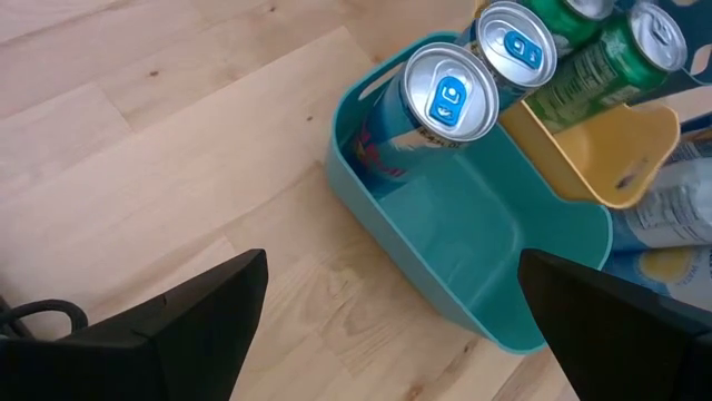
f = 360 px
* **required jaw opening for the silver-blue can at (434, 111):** 5 centimeters
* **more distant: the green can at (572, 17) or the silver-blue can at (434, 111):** the green can
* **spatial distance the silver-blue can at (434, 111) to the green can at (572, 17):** 15 centimeters
